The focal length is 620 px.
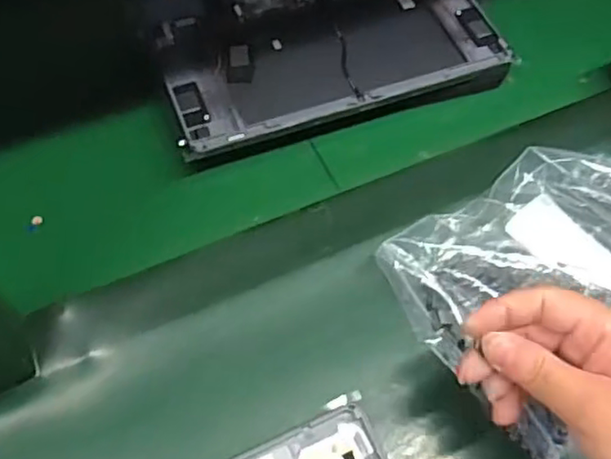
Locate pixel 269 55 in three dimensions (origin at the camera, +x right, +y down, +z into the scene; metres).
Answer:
(-0.027, -0.131, 0.462)

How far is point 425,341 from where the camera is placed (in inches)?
14.80

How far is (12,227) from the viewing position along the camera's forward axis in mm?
404

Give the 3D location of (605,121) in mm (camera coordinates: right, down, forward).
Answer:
(230, -83, 474)

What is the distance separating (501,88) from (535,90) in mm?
26

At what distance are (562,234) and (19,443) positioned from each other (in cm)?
37.5

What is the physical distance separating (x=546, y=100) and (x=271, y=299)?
26.8 centimetres

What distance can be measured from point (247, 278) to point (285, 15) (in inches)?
8.58

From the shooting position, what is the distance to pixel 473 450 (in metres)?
0.355

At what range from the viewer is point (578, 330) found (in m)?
0.289

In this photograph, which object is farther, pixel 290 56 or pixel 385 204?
pixel 290 56

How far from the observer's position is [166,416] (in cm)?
35.1

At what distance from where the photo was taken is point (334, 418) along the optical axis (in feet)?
1.078

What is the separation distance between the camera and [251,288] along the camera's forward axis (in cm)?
38.7

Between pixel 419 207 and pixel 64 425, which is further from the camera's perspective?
pixel 419 207

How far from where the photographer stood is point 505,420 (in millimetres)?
303

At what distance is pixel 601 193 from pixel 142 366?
29.9 centimetres

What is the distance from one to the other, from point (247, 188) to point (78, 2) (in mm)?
649

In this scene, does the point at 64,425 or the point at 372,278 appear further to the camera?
the point at 372,278

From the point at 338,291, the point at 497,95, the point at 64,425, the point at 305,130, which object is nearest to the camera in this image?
the point at 64,425

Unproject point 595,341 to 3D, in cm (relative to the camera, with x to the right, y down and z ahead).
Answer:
(13.1, 5.1, 28.5)

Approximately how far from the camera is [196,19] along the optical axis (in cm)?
46.9

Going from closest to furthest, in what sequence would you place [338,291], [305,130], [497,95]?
[338,291]
[305,130]
[497,95]
